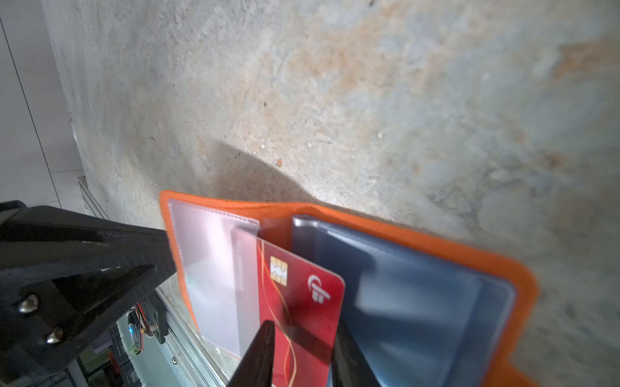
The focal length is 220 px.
**Question:** At what distance from the camera does the red credit card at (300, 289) appear?
**Answer:** About 82 millimeters.

**Question:** Which way, up or down in the wrist camera picture, should the jaws move so they point straight at the red credit card?
**Answer:** Up.

